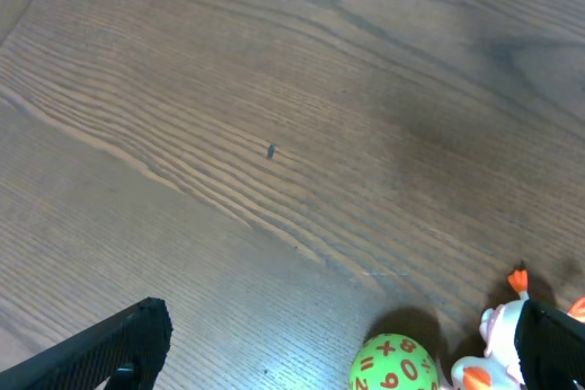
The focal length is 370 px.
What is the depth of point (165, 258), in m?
0.348
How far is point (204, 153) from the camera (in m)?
0.365
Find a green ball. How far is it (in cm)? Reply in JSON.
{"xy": [392, 368], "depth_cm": 25.1}
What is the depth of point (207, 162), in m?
0.363
